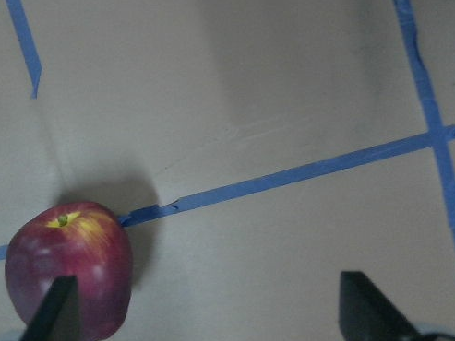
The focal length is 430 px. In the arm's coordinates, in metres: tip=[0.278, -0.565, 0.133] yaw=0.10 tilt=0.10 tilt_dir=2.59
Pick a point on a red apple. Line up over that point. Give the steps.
Red apple: at (77, 239)
Where the gripper would land: (207, 202)
Gap right in the picture: about -0.073 m
Gap up in the picture: about -0.008 m
Picture right, in the arm's axes = (cos(yaw), sin(yaw)) = (cos(0.10), sin(0.10)) = (0.995, 0.100)
Picture up, in the arm's axes = (-sin(yaw), cos(yaw)) = (-0.100, 0.995)
Move = gap right * picture right + gap up * picture up = -0.073 * (0.995, 0.100) + (-0.008) * (-0.100, 0.995) = (-0.072, -0.015) m
Goal = tip + move = (0.278, -0.565) + (-0.072, -0.015) = (0.206, -0.580) m
Length of the move = sqrt((-0.072)^2 + (-0.015)^2) = 0.074 m
Already lined up (within 0.02 m)? 0.074 >= 0.02, so no
